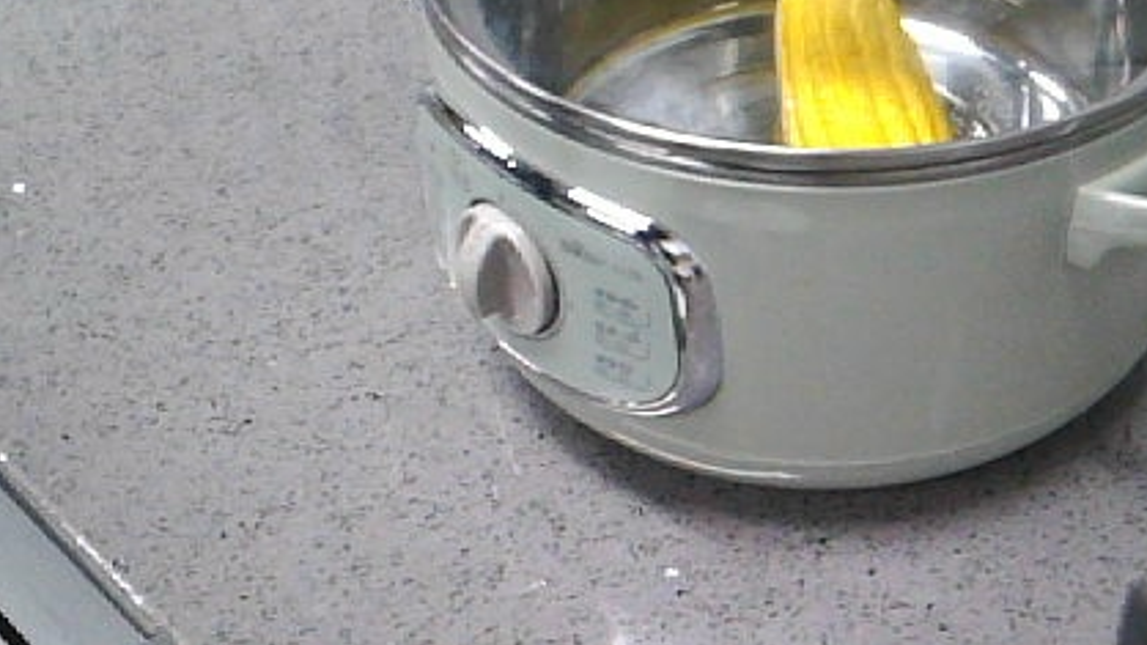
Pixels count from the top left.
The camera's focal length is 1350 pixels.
Query: A scan reads the image's pixels row by row starting from the top. Which does it reach first, the yellow corn or the knob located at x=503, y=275?
Result: the yellow corn
Query: If sunlight bounced off a mirror at the knob and landed on the yellow corn, which way in the frame would the reflected light travel, left or right?
Result: right
Query: Turn this picture through a half turn: is the yellow corn then on the right or left of it?
Result: left
Query: If a printer prints this photo starting from its top edge, which of the yellow corn or the knob gets printed first?
Result: the yellow corn
